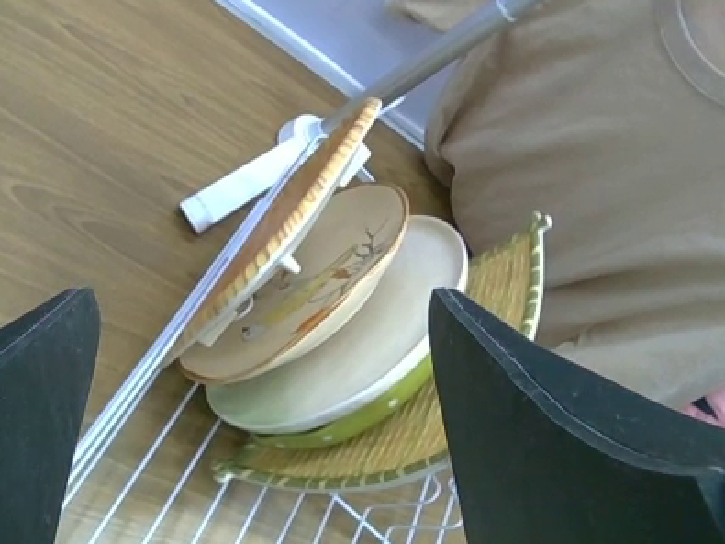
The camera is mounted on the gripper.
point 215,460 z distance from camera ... 51.7 centimeters.
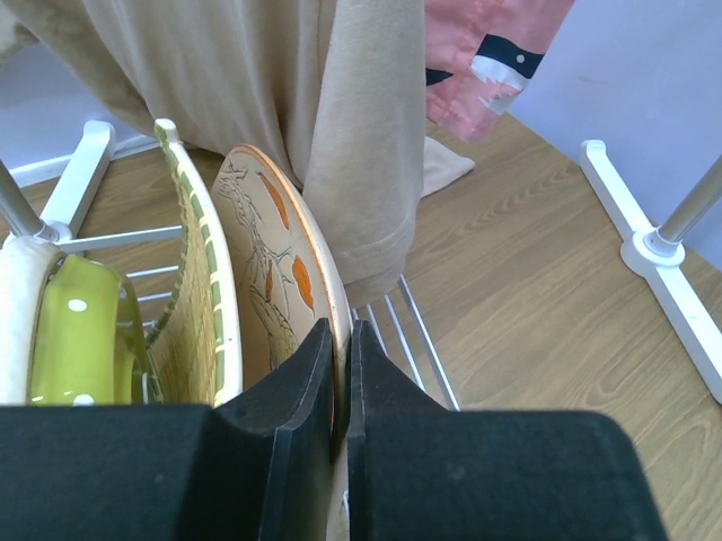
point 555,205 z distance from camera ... 54.6 centimeters.
